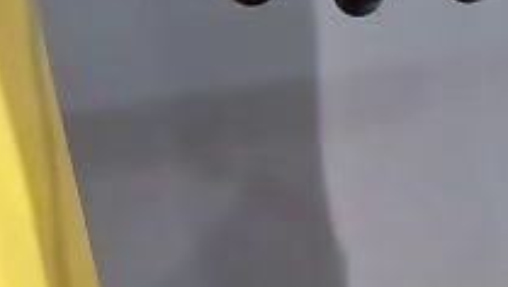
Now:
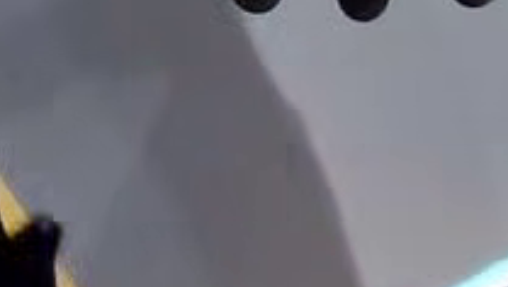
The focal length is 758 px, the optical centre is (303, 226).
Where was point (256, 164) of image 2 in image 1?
[292, 283]
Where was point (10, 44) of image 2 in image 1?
[118, 129]
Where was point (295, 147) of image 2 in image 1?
[330, 278]
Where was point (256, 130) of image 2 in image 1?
[299, 253]
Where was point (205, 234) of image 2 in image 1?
out of view
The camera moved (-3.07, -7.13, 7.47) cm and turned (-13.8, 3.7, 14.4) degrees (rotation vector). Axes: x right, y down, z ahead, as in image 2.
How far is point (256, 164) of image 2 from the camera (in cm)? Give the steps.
Same point in image 1: (292, 283)
Lens distortion: small
With the camera's turn undone = (292, 283) rotated by (13.8, -3.7, -14.4) degrees = (234, 108)
Shift in y = 108 − 164 = -56 px
Pixels from centre = 108 − 226 = -118 px
Depth = (focal length × move down − pixels from centre × move ahead) ÷ shift = (758 × (-7.13) − (-118) × 7.47) ÷ (-56) = (-5404.54 − (-881.46)) ÷ (-56) = -4523.08 ÷ (-56) = 80.8 cm
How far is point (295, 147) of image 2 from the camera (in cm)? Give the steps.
Same point in image 1: (330, 278)
Lens distortion: small
With the camera's turn undone = (330, 278) rotated by (13.8, -3.7, -14.4) degrees = (270, 94)
Shift in y = 94 − 147 = -53 px
Pixels from centre = 94 − 226 = -132 px
Depth = (focal length × move down − pixels from centre × move ahead) ÷ shift = (758 × (-7.13) − (-132) × 7.47) ÷ (-53) = (-5404.54 − (-986.04)) ÷ (-53) = -4418.5 ÷ (-53) = 83.4 cm
